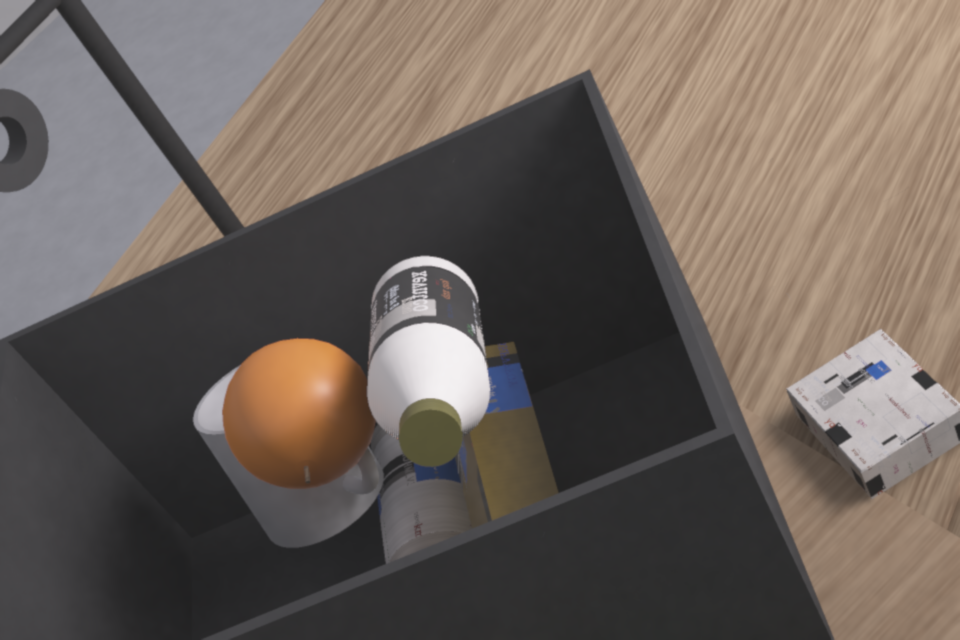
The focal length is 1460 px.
Prompt: I want the one farther from the camera, the bottle at pixel <427, 359> or the box at pixel <877, 413>.
Response: Comparing the box at pixel <877, 413> and the bottle at pixel <427, 359>, the more distant object is the box.

Prompt: How much is the distance from the spot at <402, 329> to the bottle at pixel <427, 359>?
Response: Going straight from the spot at <402, 329> to the bottle at pixel <427, 359> covers 3.2 centimetres.

Prompt: What's the z-distance of the spot at <465, 98> from the camera?
Response: The spot at <465, 98> sits 128.6 centimetres from the camera.

